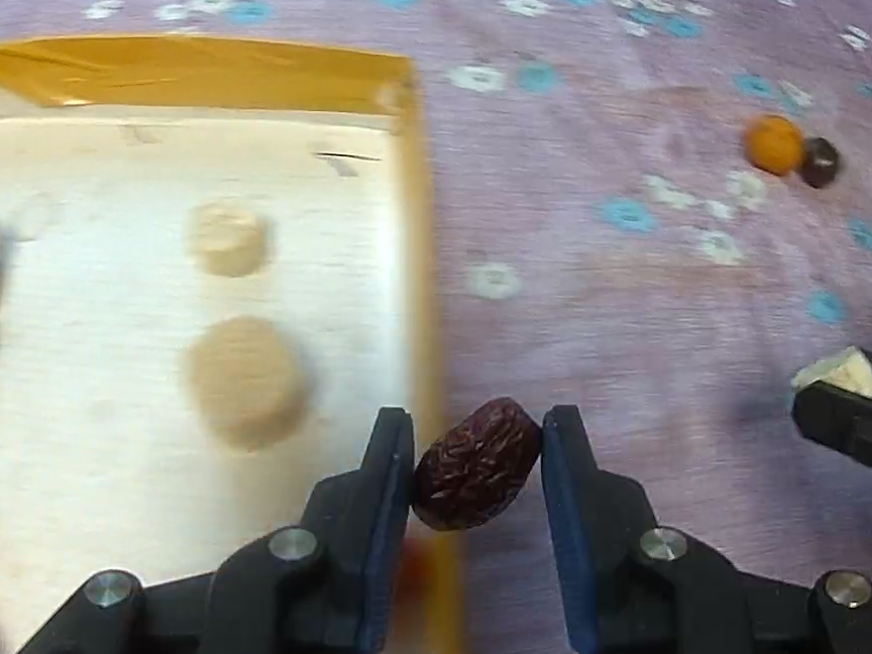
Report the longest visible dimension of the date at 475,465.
3.0 cm
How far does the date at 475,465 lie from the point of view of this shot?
11.3 cm
